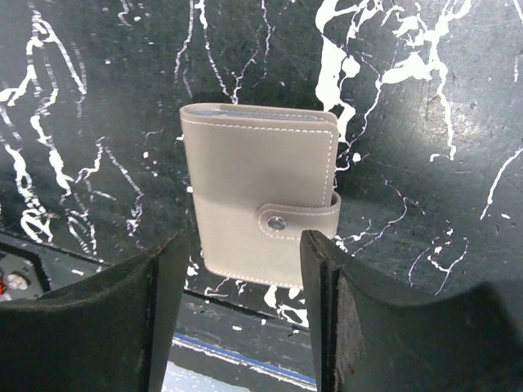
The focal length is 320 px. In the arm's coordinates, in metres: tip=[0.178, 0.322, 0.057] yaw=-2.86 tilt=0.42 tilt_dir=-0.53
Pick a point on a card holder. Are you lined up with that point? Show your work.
Card holder: at (262, 162)
Spot straight below the gripper: (257, 210)
Offset right in the picture ≈ 0.003 m
Offset up in the picture ≈ 0.027 m
Picture right, in the arm's axes = (cos(yaw), sin(yaw)) = (cos(-2.86), sin(-2.86)) = (-0.961, -0.278)
Picture up, in the arm's axes = (-sin(yaw), cos(yaw)) = (0.278, -0.961)
Move = offset right · picture right + offset up · picture up = 0.003 · (-0.961, -0.278) + 0.027 · (0.278, -0.961) = (0.005, -0.027) m
New position = tip + move = (0.178, 0.322) + (0.005, -0.027) = (0.183, 0.295) m
Distance to move = √(0.005² + (-0.027)²) = 0.027 m
Lined up (within 0.02 m)? 0.027 ≥ 0.02, so no
